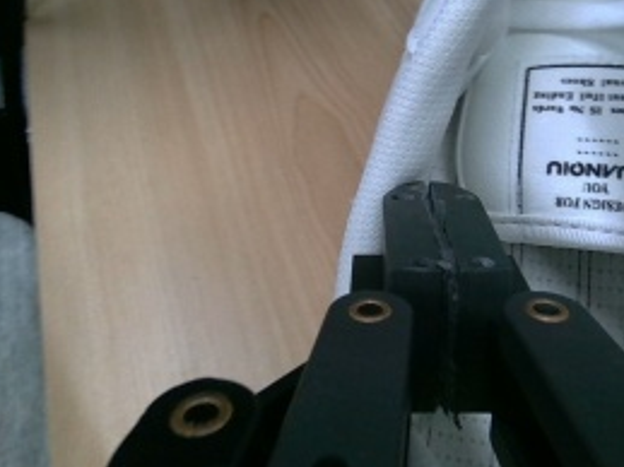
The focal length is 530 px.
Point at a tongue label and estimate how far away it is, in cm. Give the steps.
Position in the image: (596, 169)
Edge pixels: (595, 222), (602, 65)
Size in pixels = √((602 − 595)² + (222 − 65)²) = 157 px
Actual size ≈ 3.3 cm
Depth = focal length × actual size ÷ size in pixels = 530 × 3.3 ÷ 157 = 11.1 cm
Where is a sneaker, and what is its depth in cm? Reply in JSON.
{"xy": [613, 95], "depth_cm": 10.7}
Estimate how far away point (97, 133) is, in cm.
24.2
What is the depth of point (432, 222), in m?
0.096
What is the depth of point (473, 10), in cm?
11.3
